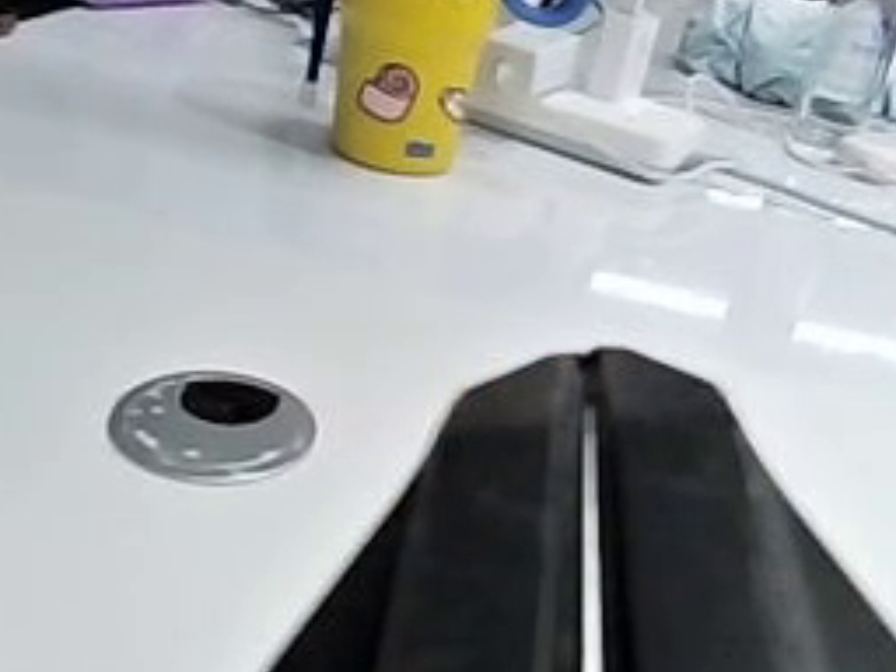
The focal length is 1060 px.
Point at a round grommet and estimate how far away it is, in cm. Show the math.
Location: (204, 425)
Edges: (110, 428), (316, 428)
Size in the image = 316 - 110 = 206 px
True size ≈ 5.7 cm
Depth = focal length · true size / size in the image = 1060 · 5.7 / 206 = 29.3 cm
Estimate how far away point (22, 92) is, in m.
0.530
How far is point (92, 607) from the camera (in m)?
0.239
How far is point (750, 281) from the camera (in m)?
0.528
